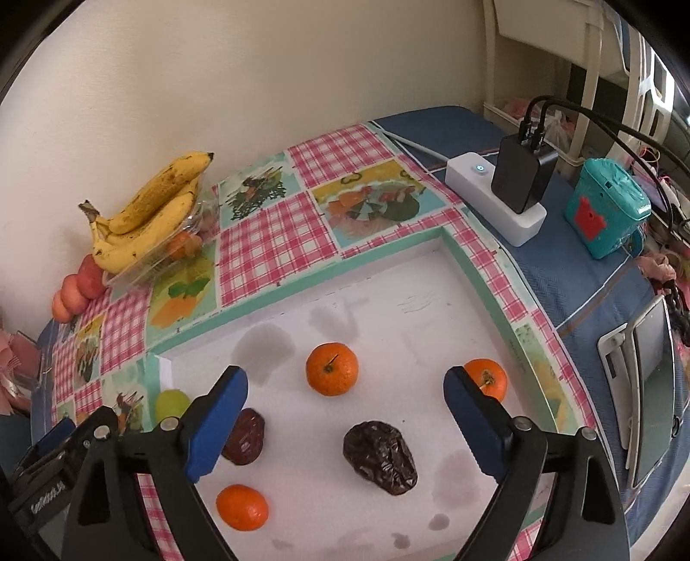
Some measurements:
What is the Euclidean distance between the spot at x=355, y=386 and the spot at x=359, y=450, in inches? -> 2.1in
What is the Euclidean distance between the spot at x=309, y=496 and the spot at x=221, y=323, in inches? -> 6.2in
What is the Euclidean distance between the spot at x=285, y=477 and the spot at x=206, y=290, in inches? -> 7.8in
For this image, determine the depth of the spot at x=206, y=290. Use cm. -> 25.4cm
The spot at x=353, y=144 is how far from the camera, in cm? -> 32.9cm
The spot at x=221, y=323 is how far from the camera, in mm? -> 212mm
